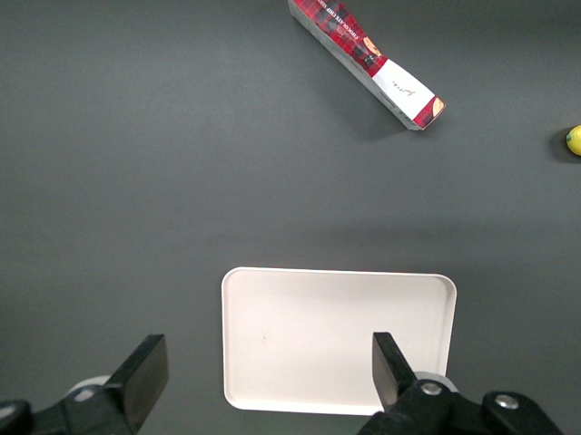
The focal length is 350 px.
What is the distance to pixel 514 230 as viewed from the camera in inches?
20.92

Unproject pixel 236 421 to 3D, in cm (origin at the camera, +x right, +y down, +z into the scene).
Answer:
(-9.9, 35.0, 61.3)

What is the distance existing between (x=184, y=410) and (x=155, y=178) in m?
0.401

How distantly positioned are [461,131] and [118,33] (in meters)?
0.511

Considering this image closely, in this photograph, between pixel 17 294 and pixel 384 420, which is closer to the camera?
pixel 384 420

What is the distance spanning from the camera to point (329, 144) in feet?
1.698

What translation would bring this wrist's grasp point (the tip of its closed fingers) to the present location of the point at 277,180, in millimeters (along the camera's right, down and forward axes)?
(-11, -115, 365)

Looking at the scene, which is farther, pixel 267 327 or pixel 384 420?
pixel 267 327

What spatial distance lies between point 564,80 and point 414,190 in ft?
0.824

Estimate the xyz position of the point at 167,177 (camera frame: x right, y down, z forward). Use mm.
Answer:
(-189, -68, 529)

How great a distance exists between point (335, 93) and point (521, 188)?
1.015 ft

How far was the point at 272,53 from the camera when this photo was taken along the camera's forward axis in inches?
19.55

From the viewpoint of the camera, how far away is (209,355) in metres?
0.587

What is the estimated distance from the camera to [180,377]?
59.5cm

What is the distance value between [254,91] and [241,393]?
1.618 feet

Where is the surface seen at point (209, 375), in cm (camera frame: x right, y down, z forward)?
(-14.2, 26.1, 59.5)

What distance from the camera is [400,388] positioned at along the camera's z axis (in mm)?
110

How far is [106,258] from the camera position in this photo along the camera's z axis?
55.5 centimetres

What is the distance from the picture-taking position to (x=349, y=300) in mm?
562

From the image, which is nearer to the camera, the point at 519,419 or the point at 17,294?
the point at 519,419

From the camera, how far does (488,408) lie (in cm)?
9.4

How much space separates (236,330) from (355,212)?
0.271 m

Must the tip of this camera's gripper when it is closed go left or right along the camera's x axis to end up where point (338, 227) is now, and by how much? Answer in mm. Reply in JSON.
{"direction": "right", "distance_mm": 81}

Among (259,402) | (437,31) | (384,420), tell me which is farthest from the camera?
(259,402)

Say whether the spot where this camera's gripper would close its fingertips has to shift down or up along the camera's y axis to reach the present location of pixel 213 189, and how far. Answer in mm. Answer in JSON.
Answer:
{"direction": "up", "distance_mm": 101}

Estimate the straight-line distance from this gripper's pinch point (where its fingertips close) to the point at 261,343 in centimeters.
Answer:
44.4

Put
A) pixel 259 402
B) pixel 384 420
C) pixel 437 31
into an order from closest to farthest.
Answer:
pixel 384 420 → pixel 437 31 → pixel 259 402
